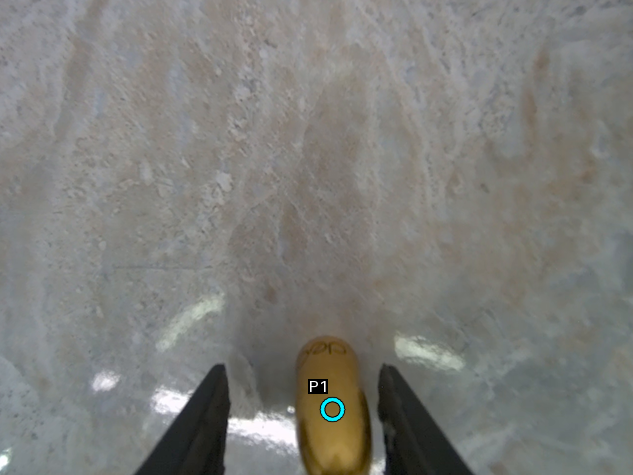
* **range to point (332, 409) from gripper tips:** 2.4 cm
